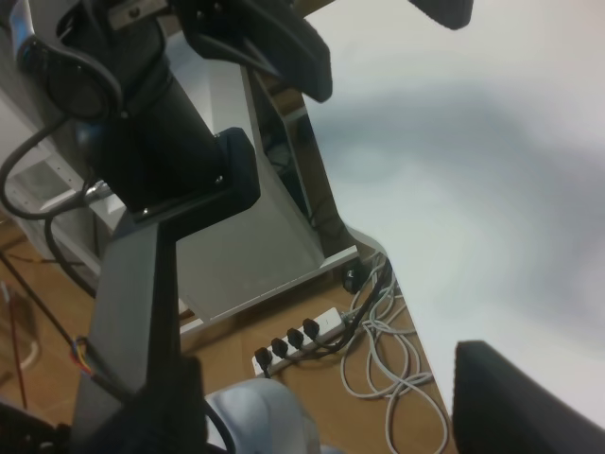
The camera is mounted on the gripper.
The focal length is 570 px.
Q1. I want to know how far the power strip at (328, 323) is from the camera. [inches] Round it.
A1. The power strip at (328, 323) sits about 53 inches away.

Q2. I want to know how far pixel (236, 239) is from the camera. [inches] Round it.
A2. Pixel (236, 239) sits about 50 inches away.

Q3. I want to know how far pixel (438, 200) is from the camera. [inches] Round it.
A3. Pixel (438, 200) sits about 18 inches away.

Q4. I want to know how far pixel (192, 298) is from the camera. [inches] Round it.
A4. Pixel (192, 298) sits about 54 inches away.

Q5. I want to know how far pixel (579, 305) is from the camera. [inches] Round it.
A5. Pixel (579, 305) sits about 14 inches away.

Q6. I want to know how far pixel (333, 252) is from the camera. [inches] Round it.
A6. Pixel (333, 252) sits about 56 inches away.

